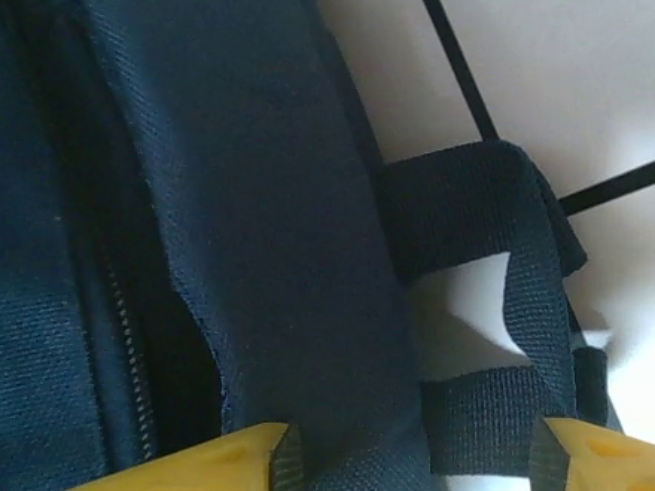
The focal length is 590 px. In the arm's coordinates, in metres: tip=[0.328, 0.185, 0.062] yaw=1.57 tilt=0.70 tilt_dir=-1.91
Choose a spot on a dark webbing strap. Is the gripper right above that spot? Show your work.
Dark webbing strap: pixel (499, 415)
Going straight down, the gripper lands at: (525, 367)
Error right in the picture ≈ -0.006 m
Error up in the picture ≈ -0.014 m
Picture right, in the arm's axes = (cos(yaw), sin(yaw)) = (cos(1.57), sin(1.57)) = (0.001, 1.000)
Picture up, in the arm's axes = (-sin(yaw), cos(yaw)) = (-1.000, 0.001)
Move = error right · picture right + error up · picture up = -0.006 · (0.001, 1.000) + (-0.014) · (-1.000, 0.001) = (0.014, -0.006) m
Goal = tip + move = (0.328, 0.185) + (0.014, -0.006) = (0.342, 0.179) m
Length of the move = √(0.014² + (-0.006)²) = 0.015 m
Lined up (within 0.02 m)? 0.015 < 0.02, so yes
